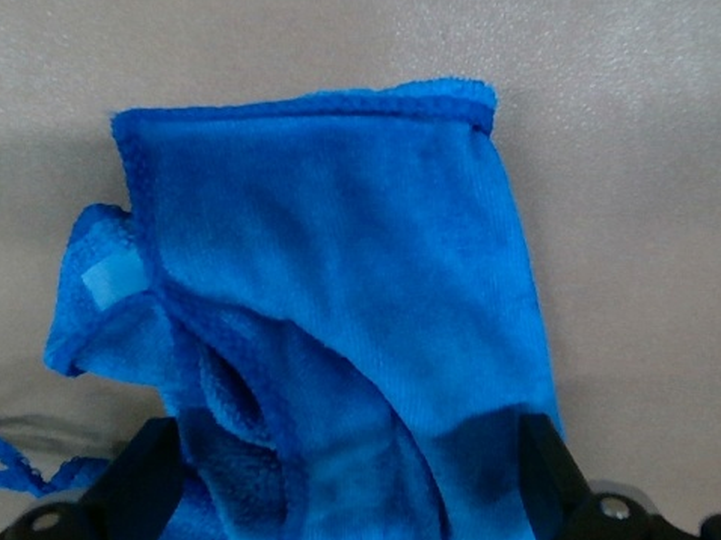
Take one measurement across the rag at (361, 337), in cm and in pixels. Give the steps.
True size ≈ 12.4 cm
Endpoints: (51, 367), (542, 320)
Apparent size = √((542 - 51)² + (367 - 320)²) = 493 px
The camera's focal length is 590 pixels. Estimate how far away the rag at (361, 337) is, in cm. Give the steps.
Depth = focal length × true size / apparent size = 590 × 12.4 / 493 = 14.8 cm
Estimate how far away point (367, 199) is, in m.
0.139
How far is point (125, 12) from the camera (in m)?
0.153
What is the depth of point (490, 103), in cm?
14.2
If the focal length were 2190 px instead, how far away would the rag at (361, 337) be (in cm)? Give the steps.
Depth = focal length × true size / apparent size = 2190 × 12.4 / 493 = 55.1 cm
